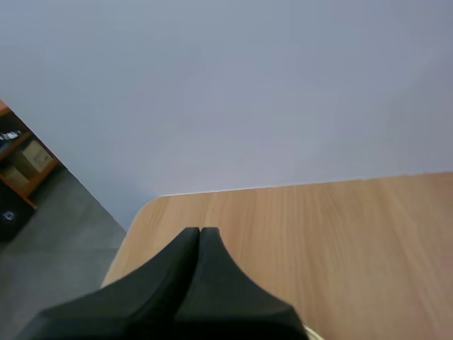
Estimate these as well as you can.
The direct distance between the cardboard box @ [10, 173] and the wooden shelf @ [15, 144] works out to 226 mm.
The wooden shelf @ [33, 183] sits 2125 mm from the camera.
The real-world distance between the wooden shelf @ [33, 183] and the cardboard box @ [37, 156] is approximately 220 mm.
